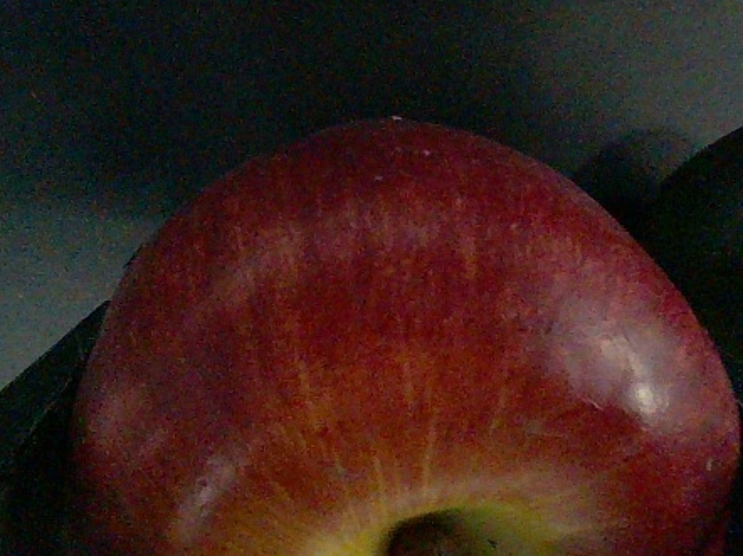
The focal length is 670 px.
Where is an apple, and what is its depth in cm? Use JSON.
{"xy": [390, 356], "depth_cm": 5.7}
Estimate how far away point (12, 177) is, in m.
0.132
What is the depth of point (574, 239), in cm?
6.3
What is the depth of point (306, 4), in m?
0.137
